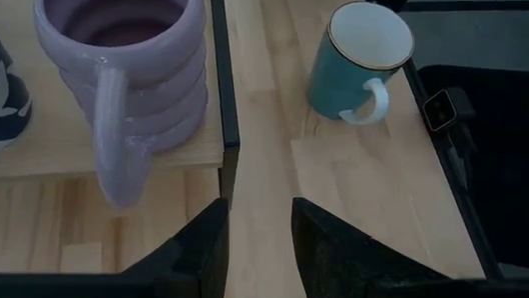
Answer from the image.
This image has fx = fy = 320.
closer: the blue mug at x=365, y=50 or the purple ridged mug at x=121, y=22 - The purple ridged mug
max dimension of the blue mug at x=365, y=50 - 13.9 centimeters
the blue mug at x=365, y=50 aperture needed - 8.3 centimeters
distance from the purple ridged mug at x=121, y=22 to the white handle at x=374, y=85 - 26.2 centimeters
